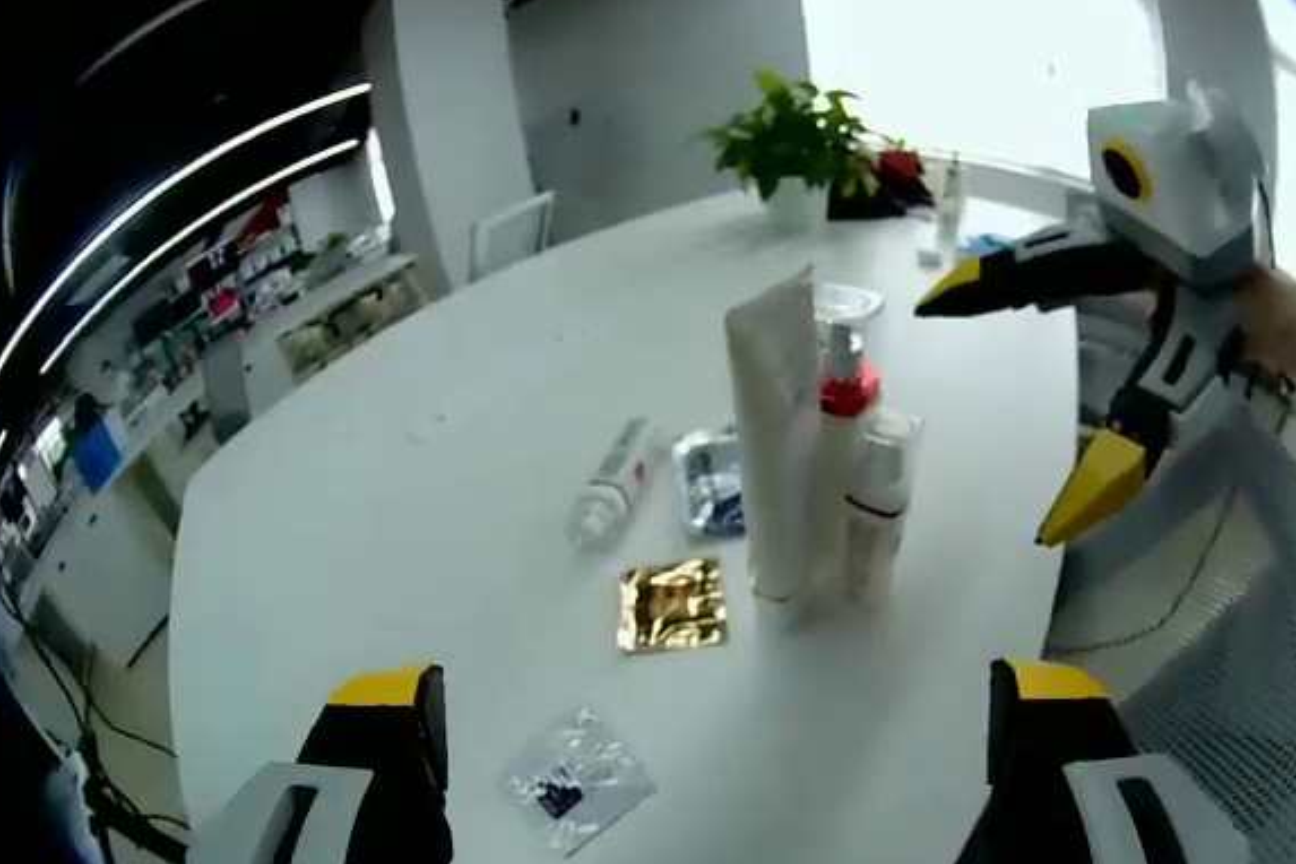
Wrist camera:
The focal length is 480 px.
Q: For grasp planning: is the width of the gold foil sachet at x=672, y=605 less than 0.09 metres? Yes or no?
A: Yes
Q: The gold foil sachet at x=672, y=605 stays where it is. Does the potted plant need to move up or down in the image to get there?
A: down
Q: Which way in the image, up or down, should the robot move the potted plant to put it at the silvery-blue sachet at x=709, y=480?
A: down
Q: With the camera as the reference point, is the potted plant closer or farther than the silvery-blue sachet at x=709, y=480?
A: farther
